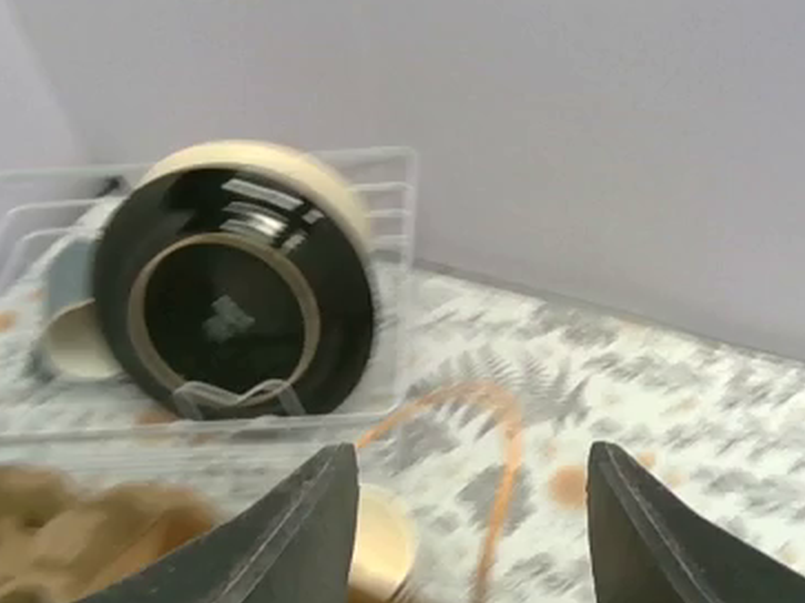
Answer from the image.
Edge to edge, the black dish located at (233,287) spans 21cm.
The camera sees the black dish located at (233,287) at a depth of 64cm.
